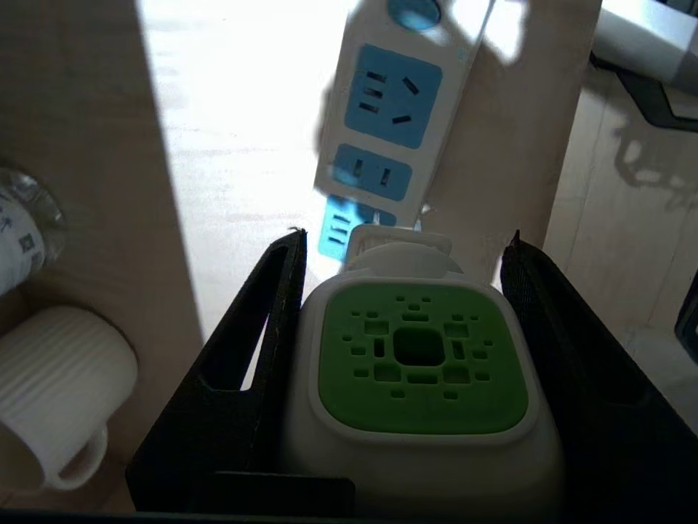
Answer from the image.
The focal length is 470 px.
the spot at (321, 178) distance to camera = 9 in
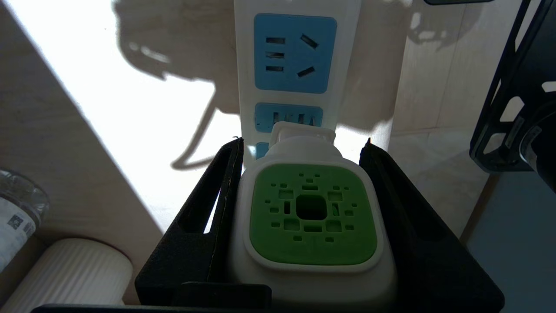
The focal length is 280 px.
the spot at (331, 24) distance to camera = 5 in
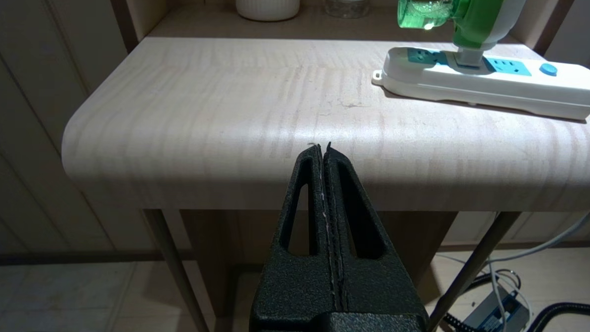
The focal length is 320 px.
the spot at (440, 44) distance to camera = 15 in
